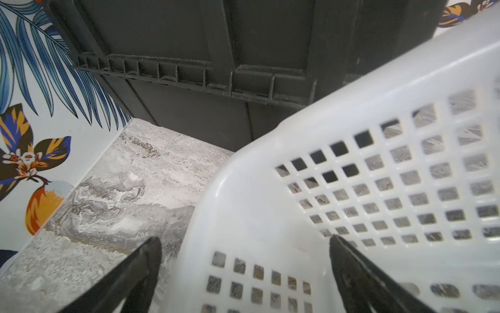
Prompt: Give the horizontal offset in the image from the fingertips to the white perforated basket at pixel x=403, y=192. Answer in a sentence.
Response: Lining my fingers up with the white perforated basket at pixel x=403, y=192 takes a sideways move of 85mm to the right.

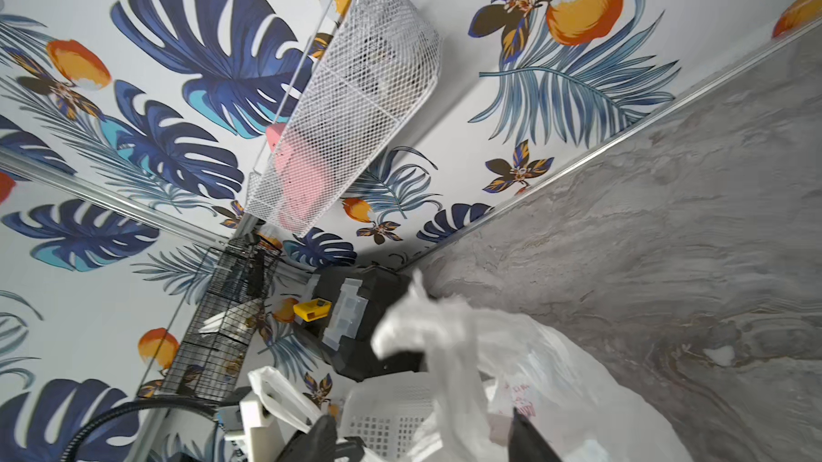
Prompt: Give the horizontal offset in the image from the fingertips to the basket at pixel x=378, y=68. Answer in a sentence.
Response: Lining my fingers up with the basket at pixel x=378, y=68 takes a sideways move of 59mm to the left.

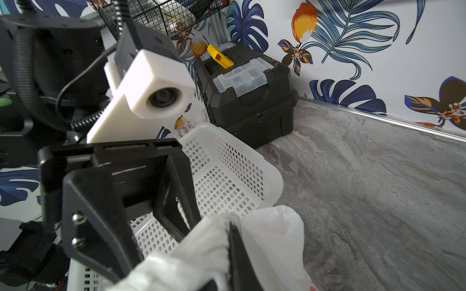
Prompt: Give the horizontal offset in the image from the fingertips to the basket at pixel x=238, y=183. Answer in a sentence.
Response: Lining my fingers up with the basket at pixel x=238, y=183 takes a sideways move of 28mm to the right.

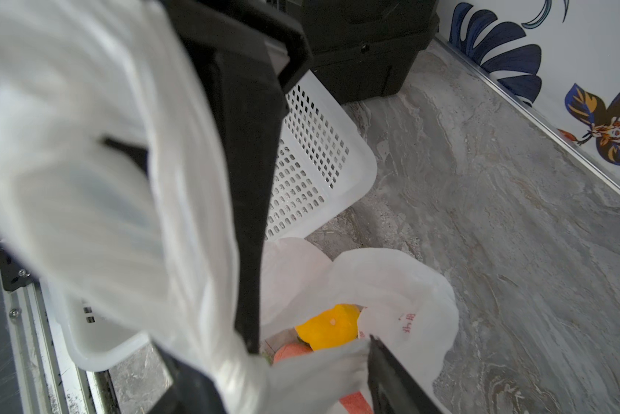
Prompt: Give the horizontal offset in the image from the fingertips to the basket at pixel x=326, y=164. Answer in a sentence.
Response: Lining my fingers up with the basket at pixel x=326, y=164 takes a sideways move of 40mm to the right.

